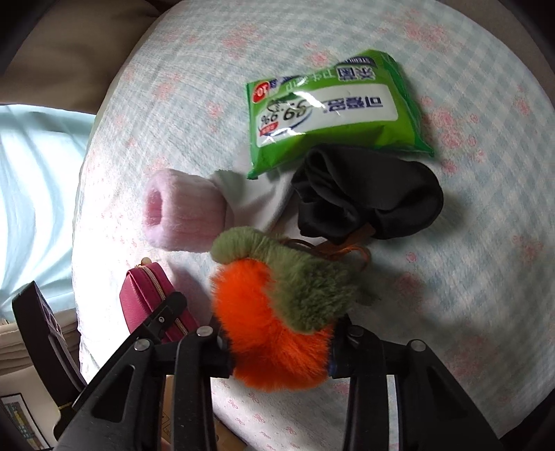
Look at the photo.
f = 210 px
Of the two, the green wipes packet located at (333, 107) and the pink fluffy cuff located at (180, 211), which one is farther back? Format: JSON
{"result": "pink fluffy cuff"}
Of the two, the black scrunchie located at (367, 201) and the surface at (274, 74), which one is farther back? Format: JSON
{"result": "surface at (274, 74)"}
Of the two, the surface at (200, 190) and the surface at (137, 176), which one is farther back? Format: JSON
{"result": "surface at (137, 176)"}
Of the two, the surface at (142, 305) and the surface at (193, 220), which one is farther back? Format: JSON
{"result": "surface at (142, 305)"}
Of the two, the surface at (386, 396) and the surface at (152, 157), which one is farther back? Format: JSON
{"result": "surface at (152, 157)"}
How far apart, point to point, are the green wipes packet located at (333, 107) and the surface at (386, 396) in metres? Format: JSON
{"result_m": 0.120}
